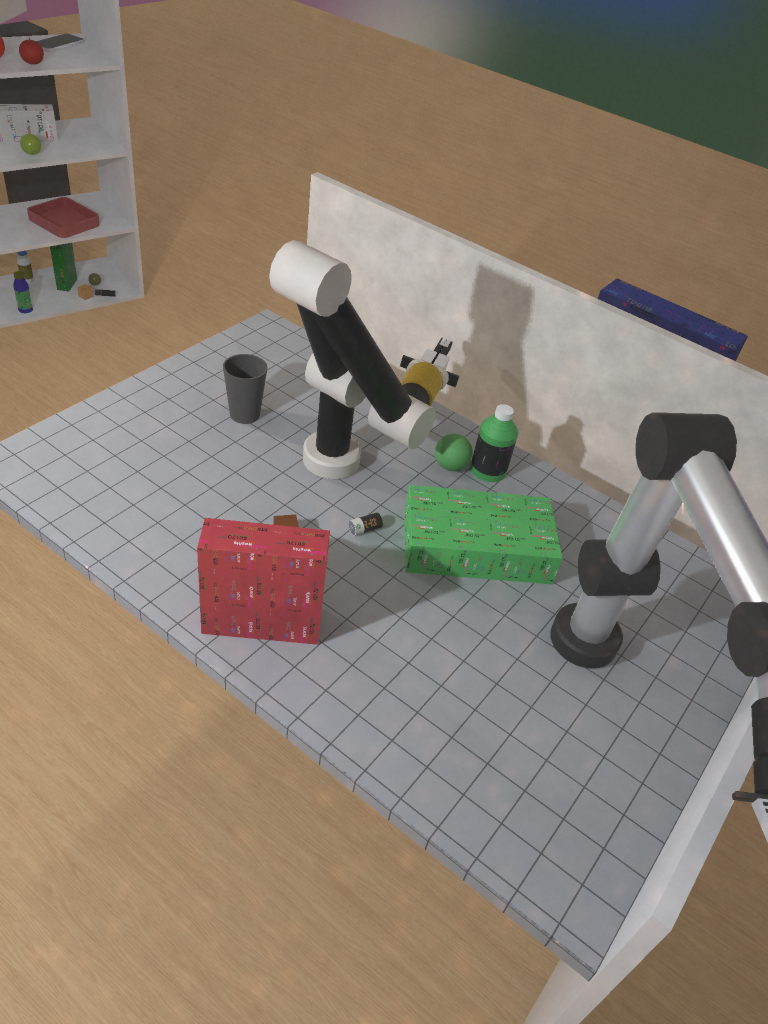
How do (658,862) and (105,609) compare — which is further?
(105,609)

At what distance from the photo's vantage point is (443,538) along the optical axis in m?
1.277

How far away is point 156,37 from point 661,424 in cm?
537.8

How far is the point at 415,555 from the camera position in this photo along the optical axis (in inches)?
50.18

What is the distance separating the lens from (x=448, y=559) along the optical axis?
4.202 feet

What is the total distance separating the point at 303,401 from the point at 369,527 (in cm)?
36.4

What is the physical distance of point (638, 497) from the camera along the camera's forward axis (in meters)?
1.012

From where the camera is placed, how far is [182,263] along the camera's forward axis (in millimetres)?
3218

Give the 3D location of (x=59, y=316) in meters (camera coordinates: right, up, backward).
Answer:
(-1.117, 0.673, -2.859)

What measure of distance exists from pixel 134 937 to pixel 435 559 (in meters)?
0.895

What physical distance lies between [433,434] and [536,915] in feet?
2.841

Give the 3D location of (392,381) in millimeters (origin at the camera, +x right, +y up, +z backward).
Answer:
(13, 203, -1292)

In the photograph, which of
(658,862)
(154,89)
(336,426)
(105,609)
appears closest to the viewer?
(658,862)

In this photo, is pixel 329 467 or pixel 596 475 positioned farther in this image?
pixel 596 475

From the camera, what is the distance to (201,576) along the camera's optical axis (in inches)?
42.75

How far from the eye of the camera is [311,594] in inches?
43.53

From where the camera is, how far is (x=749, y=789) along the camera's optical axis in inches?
73.32
